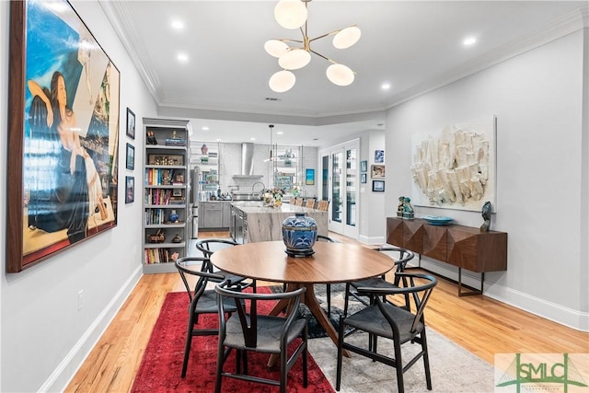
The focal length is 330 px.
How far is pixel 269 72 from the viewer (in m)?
4.38

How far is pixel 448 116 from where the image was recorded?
439cm

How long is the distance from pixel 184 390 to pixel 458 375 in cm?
173

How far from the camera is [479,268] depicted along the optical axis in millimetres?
3469

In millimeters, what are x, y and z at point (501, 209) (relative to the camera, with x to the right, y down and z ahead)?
(2311, 144, 3643)

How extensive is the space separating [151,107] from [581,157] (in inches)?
214

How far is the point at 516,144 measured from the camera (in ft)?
11.4

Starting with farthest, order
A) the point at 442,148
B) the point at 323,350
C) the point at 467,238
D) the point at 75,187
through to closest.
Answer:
the point at 442,148
the point at 467,238
the point at 323,350
the point at 75,187

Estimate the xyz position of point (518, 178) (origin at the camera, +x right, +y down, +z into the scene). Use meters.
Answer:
(2.37, -0.19, 3.44)

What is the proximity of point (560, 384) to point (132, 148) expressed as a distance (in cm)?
437

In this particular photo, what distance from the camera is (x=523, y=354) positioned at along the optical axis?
2.45 metres

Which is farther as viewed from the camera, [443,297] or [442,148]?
[442,148]

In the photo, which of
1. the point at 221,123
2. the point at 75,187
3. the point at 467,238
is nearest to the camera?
the point at 75,187

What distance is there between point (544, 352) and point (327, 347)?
1663mm

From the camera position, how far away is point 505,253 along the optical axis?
141 inches

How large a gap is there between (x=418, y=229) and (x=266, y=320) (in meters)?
3.01

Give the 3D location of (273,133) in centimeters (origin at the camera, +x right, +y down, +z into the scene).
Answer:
(-50, -151, 786)

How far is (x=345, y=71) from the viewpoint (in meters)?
2.70

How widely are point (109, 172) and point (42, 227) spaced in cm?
121

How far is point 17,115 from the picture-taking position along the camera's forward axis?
1399 millimetres

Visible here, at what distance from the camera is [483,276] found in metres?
3.81

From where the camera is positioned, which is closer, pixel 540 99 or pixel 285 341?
pixel 285 341
